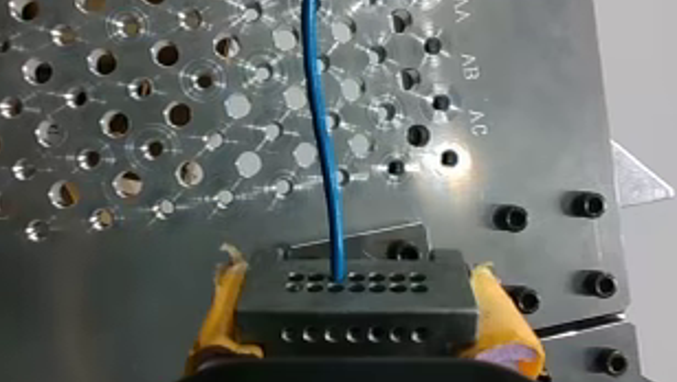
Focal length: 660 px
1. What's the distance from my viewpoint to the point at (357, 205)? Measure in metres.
Approx. 0.23 metres.
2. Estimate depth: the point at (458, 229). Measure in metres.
Approx. 0.24 metres.
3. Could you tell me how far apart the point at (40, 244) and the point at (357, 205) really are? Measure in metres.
Approx. 0.10 metres.
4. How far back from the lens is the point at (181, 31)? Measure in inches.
Approx. 9 inches.
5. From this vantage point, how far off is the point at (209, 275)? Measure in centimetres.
Approx. 22 centimetres.
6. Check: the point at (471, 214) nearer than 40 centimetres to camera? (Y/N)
Y.
